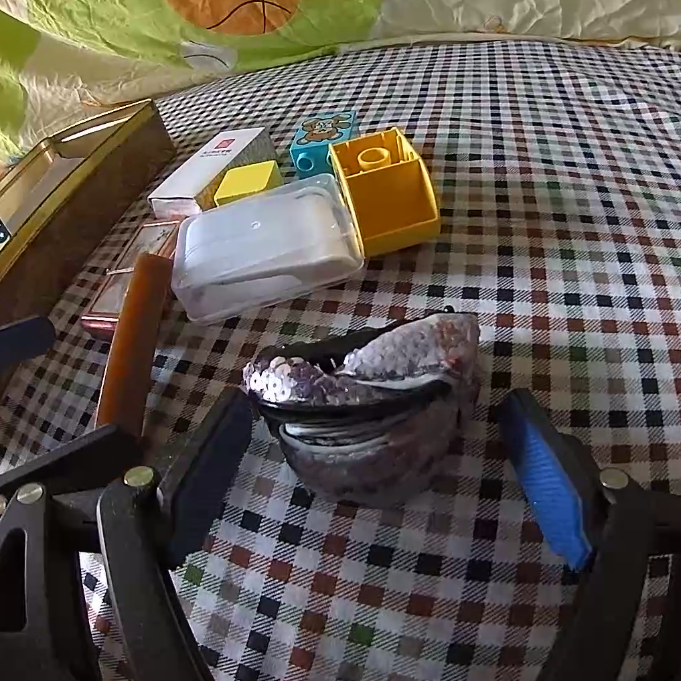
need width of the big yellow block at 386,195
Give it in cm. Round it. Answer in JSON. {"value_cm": 3}
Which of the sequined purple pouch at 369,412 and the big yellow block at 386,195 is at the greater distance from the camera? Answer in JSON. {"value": "big yellow block"}
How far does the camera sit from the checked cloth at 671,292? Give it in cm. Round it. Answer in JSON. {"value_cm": 14}
